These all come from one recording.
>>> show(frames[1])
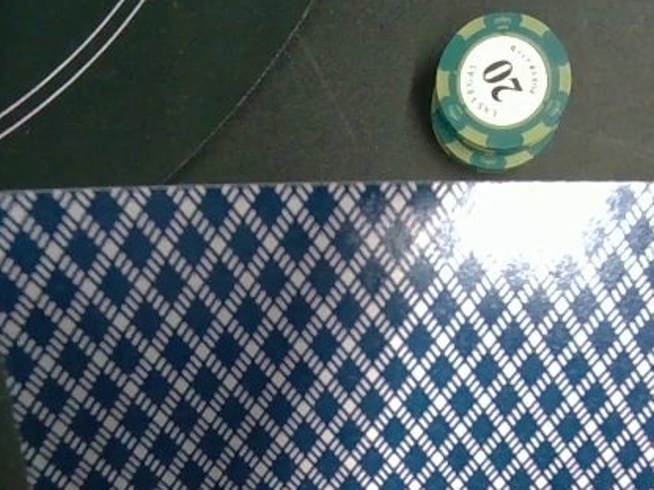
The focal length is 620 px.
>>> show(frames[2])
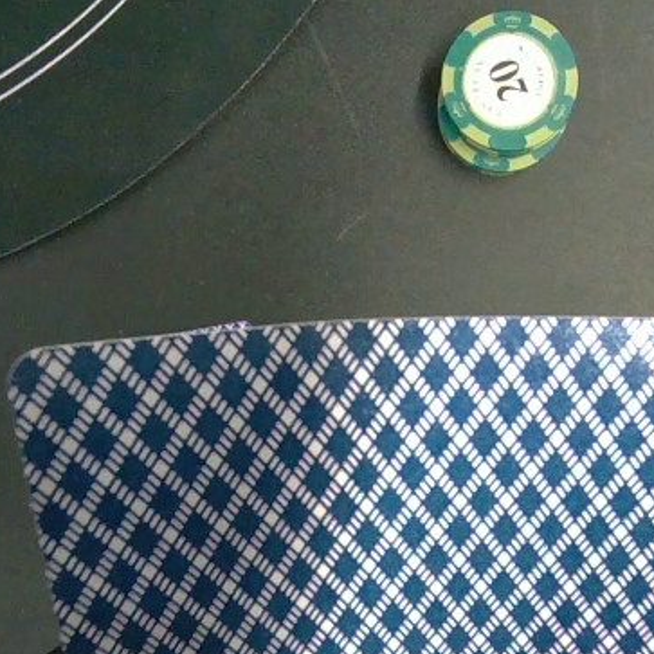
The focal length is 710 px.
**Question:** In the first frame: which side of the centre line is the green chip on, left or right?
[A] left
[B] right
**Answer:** B

